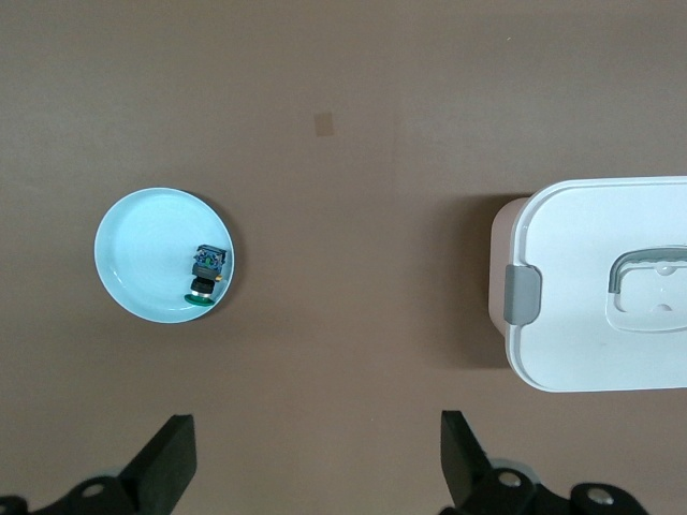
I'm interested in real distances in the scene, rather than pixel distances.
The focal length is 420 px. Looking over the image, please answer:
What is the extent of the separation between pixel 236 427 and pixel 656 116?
74.5 centimetres

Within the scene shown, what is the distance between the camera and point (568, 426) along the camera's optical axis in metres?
0.644

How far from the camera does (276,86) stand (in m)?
0.542

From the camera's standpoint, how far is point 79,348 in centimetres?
59.4

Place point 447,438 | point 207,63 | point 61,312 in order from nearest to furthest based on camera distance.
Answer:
point 447,438
point 207,63
point 61,312

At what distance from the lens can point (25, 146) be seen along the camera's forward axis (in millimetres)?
544

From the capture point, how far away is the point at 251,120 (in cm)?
54.9

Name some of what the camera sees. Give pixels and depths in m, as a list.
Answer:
- box (579, 343): 0.459 m

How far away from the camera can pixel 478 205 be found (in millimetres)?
579

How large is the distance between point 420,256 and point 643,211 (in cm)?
26.4

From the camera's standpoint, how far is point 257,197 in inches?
22.32

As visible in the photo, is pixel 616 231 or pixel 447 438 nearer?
pixel 447 438

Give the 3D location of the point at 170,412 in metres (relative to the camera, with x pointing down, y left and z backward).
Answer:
(0.225, 0.264, -0.616)

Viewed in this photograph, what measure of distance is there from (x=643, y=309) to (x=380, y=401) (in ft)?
1.186

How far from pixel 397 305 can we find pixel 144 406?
1.324 feet

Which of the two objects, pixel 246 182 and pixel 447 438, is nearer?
pixel 447 438

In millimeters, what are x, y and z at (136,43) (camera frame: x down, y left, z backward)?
(-280, 269, -527)

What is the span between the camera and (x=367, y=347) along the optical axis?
610mm
